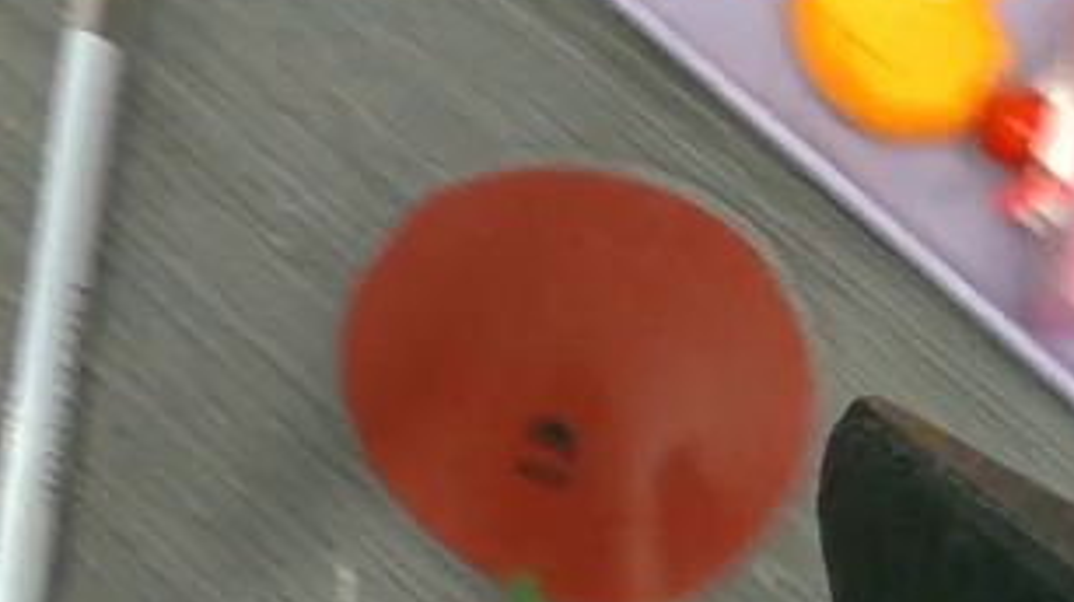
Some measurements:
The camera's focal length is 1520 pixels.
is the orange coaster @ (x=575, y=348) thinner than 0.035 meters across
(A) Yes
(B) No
B
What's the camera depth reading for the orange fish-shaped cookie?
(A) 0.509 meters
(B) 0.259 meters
B
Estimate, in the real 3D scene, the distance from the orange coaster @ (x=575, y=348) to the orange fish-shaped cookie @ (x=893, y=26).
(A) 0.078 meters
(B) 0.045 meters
A
